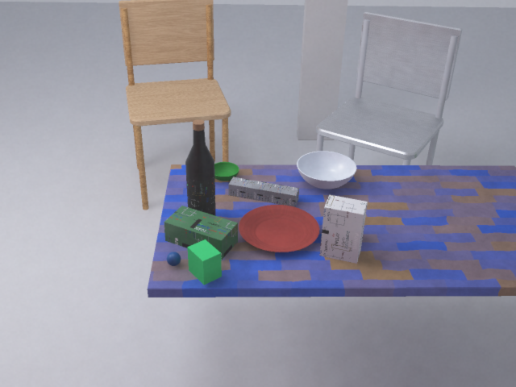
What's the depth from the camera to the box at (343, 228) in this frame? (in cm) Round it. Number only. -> 148
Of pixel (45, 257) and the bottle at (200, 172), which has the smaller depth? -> bottle at (200, 172)
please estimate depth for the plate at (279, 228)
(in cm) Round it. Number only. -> 164
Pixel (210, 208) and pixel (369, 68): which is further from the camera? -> pixel (369, 68)
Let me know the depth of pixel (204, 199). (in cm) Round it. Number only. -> 159
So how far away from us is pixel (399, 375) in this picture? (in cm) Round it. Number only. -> 199
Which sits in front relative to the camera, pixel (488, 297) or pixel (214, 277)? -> pixel (214, 277)
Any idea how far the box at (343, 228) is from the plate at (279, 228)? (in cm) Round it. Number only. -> 22
